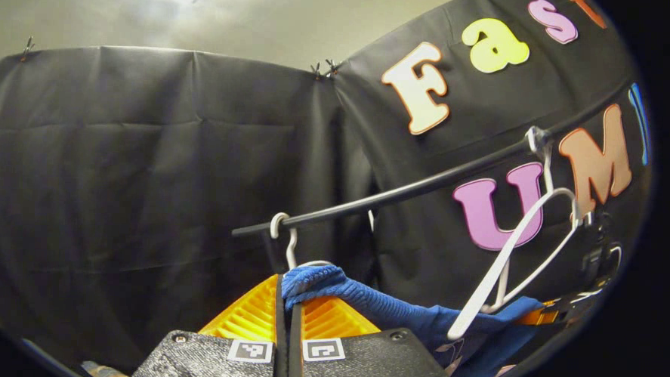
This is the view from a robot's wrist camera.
<question>Is the spot at pixel (294,169) or the spot at pixel (107,75) the nearer one?</question>
<answer>The spot at pixel (107,75), by the look of it.</answer>
<question>Camera-to-spot at pixel (365,69) range, in centimetres?</question>
<answer>Approximately 90 centimeters.</answer>
<question>Which one's further back, the spot at pixel (384,169) or the spot at pixel (128,103)?</question>
<answer>The spot at pixel (384,169) is further.</answer>
<question>depth from camera for the spot at pixel (150,146)
[centimetres]</question>
<answer>About 41 centimeters.</answer>
